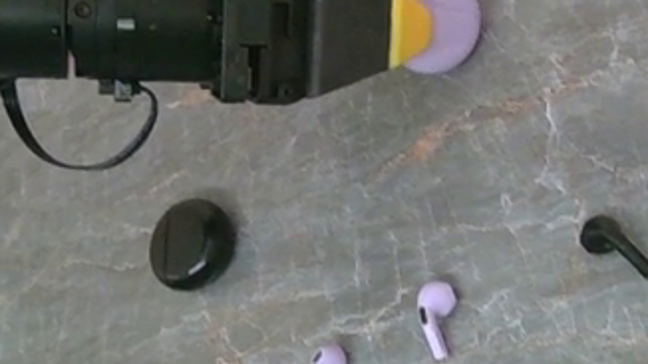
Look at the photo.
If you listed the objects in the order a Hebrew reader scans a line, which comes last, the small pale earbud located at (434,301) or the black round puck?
The black round puck.

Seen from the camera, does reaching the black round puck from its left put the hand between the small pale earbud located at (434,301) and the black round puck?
No.

